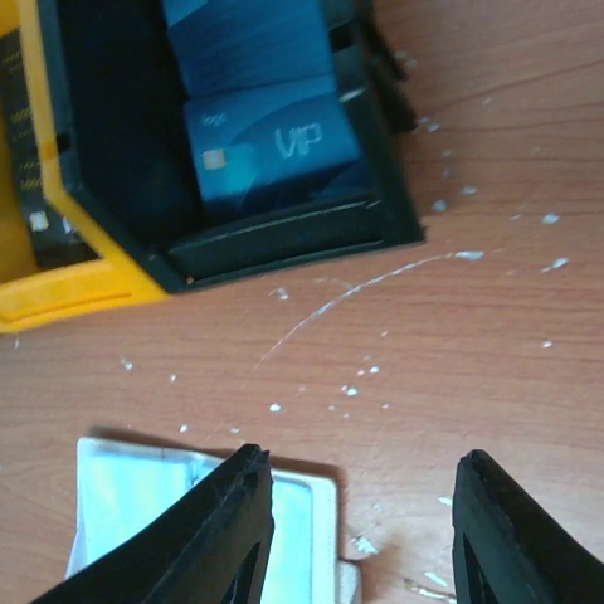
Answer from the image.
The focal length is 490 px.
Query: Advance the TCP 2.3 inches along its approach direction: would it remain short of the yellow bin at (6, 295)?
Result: Yes
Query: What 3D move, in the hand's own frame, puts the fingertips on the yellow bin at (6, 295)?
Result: 7.0 inches to the left, 1.4 inches down and 5.5 inches forward
